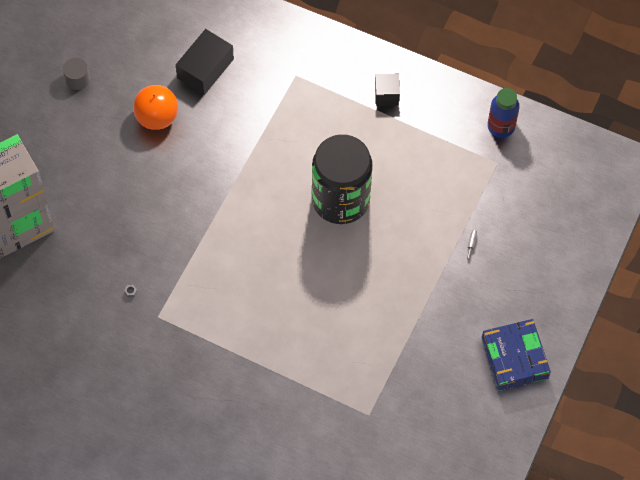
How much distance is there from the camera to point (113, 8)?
10.118ft

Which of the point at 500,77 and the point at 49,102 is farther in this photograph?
the point at 500,77

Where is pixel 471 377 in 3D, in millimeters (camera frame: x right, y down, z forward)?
(217, 197, 2835)

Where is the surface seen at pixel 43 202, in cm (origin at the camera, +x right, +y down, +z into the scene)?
(-39.5, -5.4, 283.0)

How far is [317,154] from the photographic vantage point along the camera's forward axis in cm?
283.0

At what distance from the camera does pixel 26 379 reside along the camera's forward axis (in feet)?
9.276

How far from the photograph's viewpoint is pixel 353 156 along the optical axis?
282.9cm

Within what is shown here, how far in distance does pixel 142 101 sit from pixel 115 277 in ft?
0.882

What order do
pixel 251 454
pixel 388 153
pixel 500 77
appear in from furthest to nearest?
pixel 500 77 > pixel 388 153 > pixel 251 454

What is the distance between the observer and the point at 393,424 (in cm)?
280.4

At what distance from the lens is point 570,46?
4.044 metres

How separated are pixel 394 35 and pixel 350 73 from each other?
1.029m

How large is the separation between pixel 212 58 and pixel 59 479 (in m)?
0.682

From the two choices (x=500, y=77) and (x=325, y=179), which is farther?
(x=500, y=77)

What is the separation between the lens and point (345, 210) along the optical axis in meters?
2.884

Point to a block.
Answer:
[204,61]

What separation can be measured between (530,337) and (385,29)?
136.3 cm

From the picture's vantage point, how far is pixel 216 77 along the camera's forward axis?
9.922 feet
